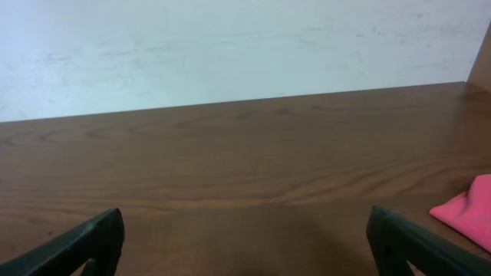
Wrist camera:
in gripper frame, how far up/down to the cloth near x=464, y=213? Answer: down: 111 millimeters
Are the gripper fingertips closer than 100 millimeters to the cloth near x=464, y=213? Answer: no
